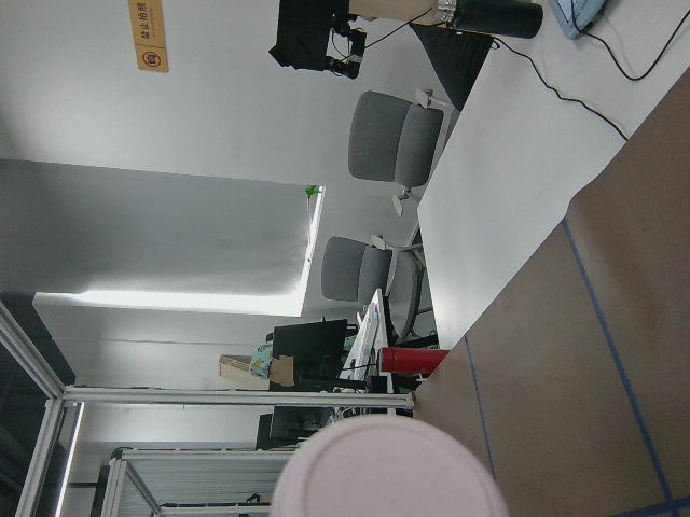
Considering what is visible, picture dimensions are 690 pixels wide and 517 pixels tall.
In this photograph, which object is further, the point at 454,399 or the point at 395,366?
the point at 395,366

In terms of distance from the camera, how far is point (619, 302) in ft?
2.073

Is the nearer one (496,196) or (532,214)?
(532,214)

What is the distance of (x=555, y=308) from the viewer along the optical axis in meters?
0.765

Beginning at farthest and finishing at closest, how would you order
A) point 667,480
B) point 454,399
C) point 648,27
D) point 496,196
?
point 496,196 > point 454,399 > point 648,27 > point 667,480

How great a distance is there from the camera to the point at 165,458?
172.8 centimetres

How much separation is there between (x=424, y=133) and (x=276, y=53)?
1325 mm

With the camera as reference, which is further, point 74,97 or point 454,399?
point 74,97

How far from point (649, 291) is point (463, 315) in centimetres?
76.9

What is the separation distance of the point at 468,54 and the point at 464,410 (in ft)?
3.256

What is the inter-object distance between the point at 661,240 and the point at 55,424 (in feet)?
4.248

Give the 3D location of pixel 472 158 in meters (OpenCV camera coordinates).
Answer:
(0.342, -0.266, 1.350)

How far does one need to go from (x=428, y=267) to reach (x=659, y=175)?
106.1 cm

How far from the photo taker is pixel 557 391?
74.8cm

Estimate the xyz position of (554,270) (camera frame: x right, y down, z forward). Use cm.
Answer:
(32.2, 2.2, 77.1)

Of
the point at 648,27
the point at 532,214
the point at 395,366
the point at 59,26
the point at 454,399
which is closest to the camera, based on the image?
the point at 648,27

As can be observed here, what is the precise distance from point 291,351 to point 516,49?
1.505 metres

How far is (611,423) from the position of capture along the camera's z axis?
632 millimetres

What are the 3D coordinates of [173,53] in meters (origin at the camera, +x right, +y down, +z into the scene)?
(-0.906, -1.066, 2.605)

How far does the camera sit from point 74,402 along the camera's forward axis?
4.046 feet

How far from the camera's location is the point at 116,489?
5.487 ft

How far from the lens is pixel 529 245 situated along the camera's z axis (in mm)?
1041

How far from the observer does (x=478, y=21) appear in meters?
1.040
